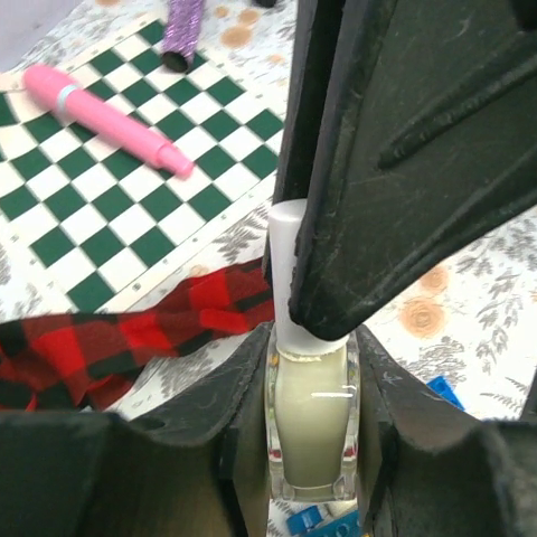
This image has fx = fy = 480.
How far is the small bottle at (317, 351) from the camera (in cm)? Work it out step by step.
True span ≈ 2.1 cm
Edges: (267, 351), (357, 351)
Apparent span = 357 - 267 = 90 px
Distance from the camera = focal length * true span / apparent span = 480 * 2.1 / 90 = 11.2 cm
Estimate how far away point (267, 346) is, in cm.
11.7
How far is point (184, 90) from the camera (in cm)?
57.8
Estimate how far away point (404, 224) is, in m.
0.091
